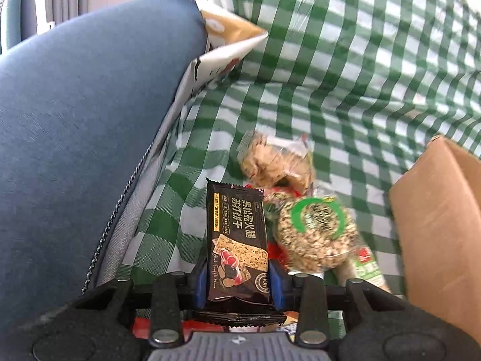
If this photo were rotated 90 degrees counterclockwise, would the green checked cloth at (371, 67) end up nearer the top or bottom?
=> top
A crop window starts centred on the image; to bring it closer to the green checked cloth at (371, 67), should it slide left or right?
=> right
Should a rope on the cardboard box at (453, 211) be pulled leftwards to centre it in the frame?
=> yes
